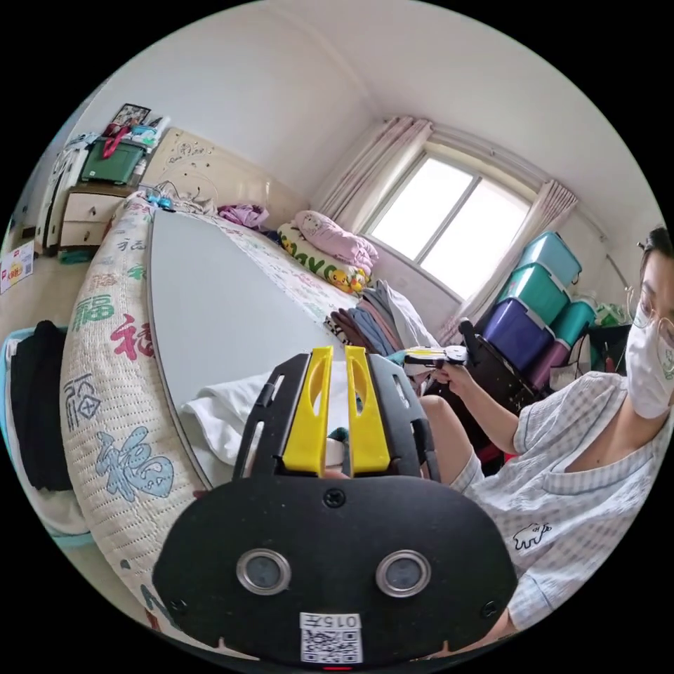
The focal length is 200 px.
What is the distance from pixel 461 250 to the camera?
2.091 meters

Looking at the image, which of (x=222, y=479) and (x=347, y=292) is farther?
(x=347, y=292)

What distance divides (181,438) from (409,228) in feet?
9.971

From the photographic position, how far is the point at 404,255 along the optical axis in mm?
2327

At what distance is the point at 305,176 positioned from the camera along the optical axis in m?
2.332

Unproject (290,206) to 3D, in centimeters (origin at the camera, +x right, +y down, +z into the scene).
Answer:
(-75.4, -207.1, 250.2)

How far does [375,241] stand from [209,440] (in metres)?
2.814

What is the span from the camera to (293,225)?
2.040 meters

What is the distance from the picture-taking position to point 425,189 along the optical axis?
2205mm

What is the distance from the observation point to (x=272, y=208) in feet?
7.519

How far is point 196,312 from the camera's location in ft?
1.295

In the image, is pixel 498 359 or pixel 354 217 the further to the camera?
pixel 354 217

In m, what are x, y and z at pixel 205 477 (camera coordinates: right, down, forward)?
(-0.162, 0.161, 0.170)

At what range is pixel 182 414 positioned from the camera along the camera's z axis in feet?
0.695

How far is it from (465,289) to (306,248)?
194.7 centimetres

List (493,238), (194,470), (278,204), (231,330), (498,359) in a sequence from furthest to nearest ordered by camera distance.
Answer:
(278,204) > (493,238) > (498,359) > (231,330) > (194,470)

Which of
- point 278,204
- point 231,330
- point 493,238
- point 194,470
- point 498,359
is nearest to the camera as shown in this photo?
point 194,470

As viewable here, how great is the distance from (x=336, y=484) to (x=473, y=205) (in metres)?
3.262

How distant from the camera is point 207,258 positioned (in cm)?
67.2

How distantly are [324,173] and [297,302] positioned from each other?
3.039 metres

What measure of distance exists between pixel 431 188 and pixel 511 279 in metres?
1.793

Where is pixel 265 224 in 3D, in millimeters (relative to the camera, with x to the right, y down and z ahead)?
(-1008, -1601, 2246)

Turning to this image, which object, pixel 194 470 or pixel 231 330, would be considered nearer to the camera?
pixel 194 470
